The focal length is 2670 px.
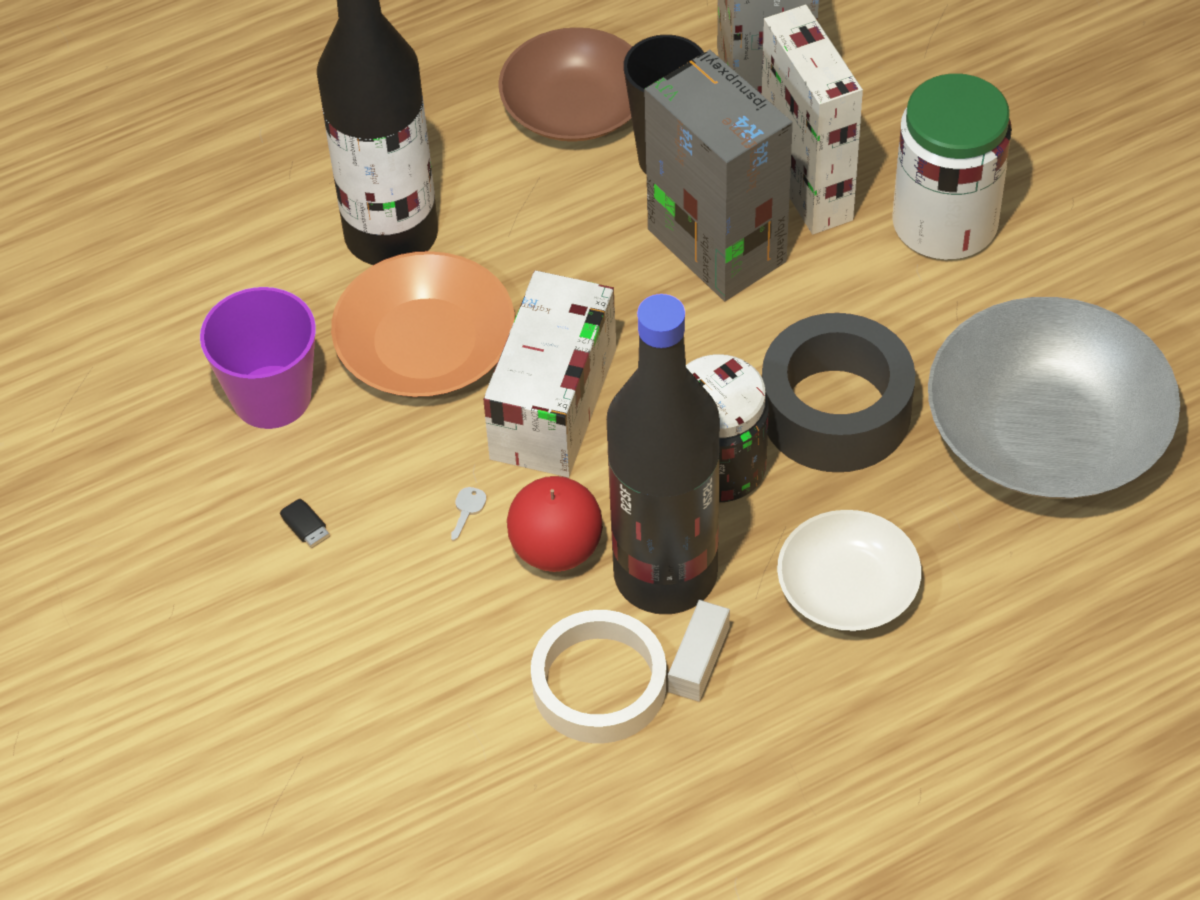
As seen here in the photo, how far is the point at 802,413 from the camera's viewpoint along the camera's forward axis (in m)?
1.96

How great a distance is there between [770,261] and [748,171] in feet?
0.41

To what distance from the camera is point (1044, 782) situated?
1831mm

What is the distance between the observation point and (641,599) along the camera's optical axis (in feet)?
6.26

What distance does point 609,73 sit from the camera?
2215 millimetres

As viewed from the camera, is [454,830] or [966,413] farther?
[966,413]

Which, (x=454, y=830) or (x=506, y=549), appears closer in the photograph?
(x=454, y=830)

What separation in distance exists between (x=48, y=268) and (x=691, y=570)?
60.2 centimetres

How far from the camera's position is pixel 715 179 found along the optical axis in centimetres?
197.8

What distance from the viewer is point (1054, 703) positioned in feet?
6.12

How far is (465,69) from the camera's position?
7.326ft

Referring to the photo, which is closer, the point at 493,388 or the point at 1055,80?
the point at 493,388

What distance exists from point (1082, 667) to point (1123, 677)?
0.03 m

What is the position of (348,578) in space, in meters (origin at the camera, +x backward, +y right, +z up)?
(-1.943, -0.183, -0.093)

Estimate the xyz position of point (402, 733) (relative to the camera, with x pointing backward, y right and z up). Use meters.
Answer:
(-1.867, -0.138, -0.198)

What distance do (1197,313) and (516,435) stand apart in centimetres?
54.0

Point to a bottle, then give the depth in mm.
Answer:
(663,471), 1771 mm

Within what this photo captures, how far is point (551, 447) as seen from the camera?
1.96 metres
